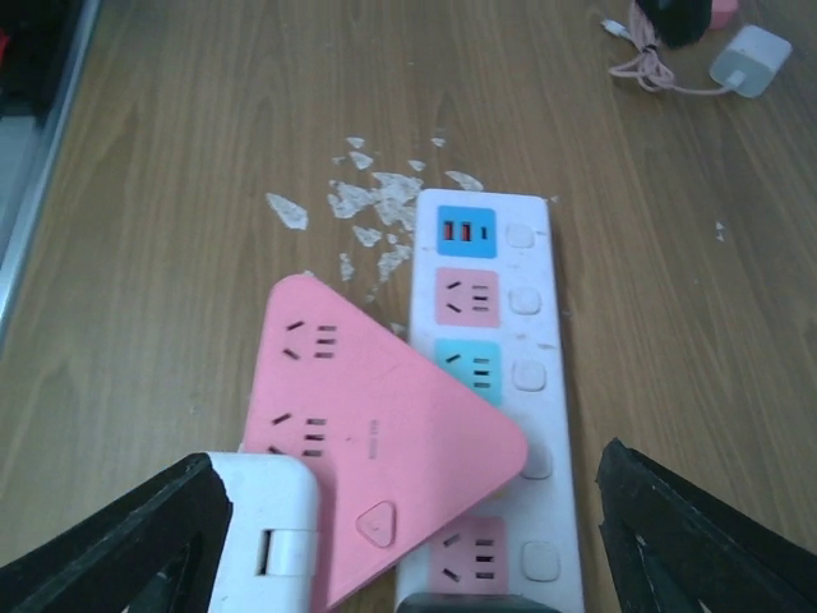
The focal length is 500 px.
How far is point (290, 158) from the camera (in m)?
0.340
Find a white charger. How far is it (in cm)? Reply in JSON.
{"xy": [753, 58], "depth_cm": 37.8}
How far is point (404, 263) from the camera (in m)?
0.309
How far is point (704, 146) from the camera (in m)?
0.371
